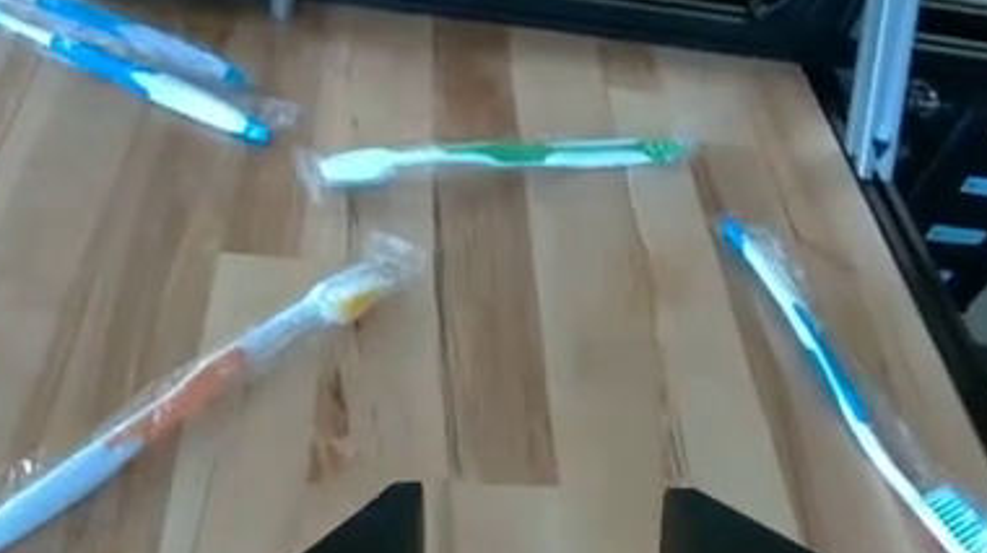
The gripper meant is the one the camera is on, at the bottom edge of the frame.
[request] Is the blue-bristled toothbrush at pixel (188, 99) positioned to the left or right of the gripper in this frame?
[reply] left
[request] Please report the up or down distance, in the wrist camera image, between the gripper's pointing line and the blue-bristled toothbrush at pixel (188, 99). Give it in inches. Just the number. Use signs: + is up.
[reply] +2.0
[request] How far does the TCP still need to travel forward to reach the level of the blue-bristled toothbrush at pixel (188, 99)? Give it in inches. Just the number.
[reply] 12.4
